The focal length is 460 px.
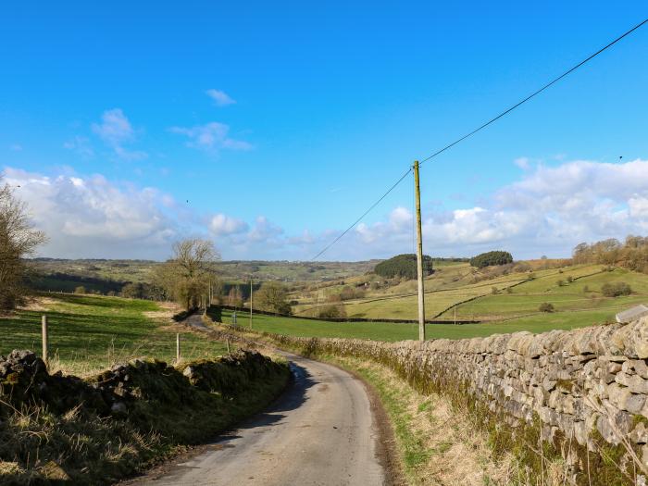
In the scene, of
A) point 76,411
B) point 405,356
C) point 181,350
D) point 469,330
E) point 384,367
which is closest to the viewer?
point 76,411

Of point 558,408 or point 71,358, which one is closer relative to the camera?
point 558,408

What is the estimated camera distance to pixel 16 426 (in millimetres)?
8047

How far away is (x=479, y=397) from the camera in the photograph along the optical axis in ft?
34.5

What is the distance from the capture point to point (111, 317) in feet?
223

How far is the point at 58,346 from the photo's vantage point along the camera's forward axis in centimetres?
3070

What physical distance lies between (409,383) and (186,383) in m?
9.49

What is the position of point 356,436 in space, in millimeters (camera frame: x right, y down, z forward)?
(913, 5376, 12875)

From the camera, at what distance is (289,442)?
1169cm

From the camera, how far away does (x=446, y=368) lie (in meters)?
14.4

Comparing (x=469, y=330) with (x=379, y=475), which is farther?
(x=469, y=330)

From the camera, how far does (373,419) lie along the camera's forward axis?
15.6 m

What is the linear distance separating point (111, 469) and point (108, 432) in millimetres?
1337

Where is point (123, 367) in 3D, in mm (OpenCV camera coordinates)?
(-5336, 3302, 12336)

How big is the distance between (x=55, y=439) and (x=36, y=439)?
0.40 meters

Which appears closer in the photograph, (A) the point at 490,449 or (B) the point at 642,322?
(B) the point at 642,322

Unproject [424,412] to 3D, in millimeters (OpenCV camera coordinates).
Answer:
(3016, 5087, 13914)

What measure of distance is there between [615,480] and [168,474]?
7321mm

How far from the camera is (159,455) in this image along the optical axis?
9.87 metres

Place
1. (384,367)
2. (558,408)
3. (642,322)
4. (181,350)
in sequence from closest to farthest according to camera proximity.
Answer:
(642,322) → (558,408) → (384,367) → (181,350)

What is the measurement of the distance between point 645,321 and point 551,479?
2.33m

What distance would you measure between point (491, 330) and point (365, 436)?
61.8m

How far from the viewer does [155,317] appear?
252ft
